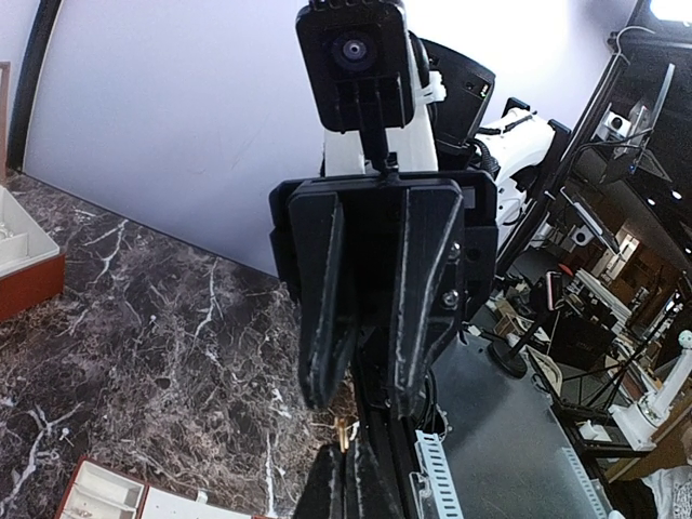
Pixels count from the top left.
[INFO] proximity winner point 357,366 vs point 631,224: point 357,366
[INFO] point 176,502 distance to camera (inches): 9.1
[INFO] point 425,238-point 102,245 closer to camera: point 425,238
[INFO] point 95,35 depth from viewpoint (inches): 18.5
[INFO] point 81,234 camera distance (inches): 18.4
